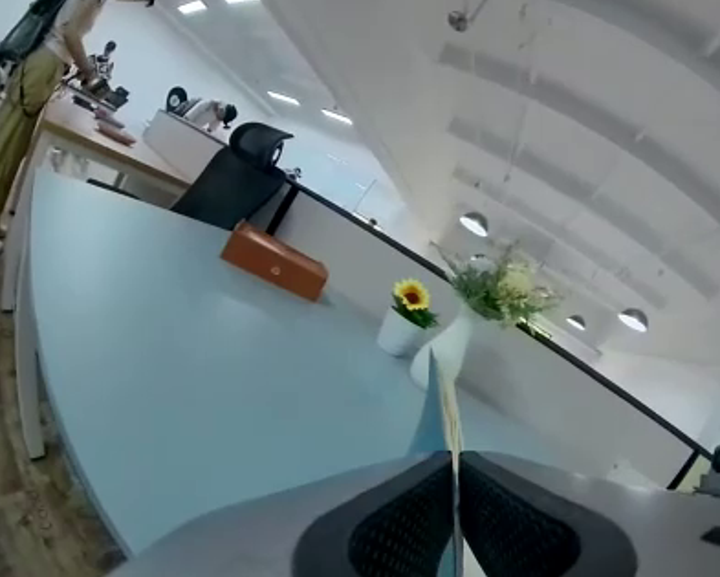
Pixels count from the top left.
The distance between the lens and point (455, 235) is 5.7 meters.
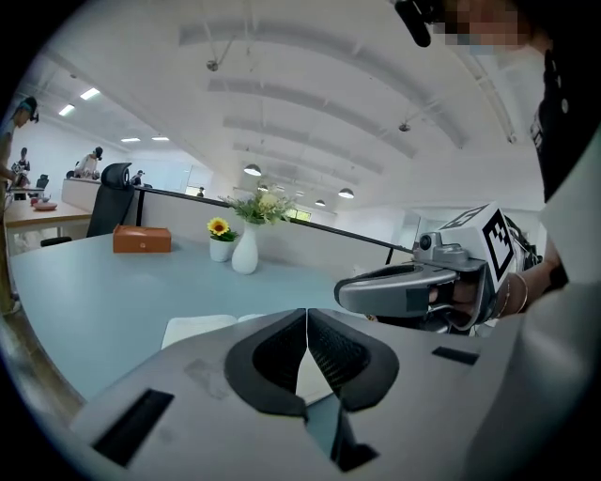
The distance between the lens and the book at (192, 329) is 0.2 meters.
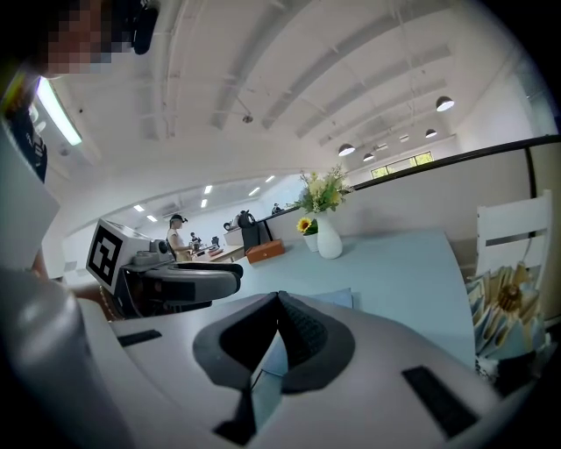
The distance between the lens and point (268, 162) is 3.4 meters.
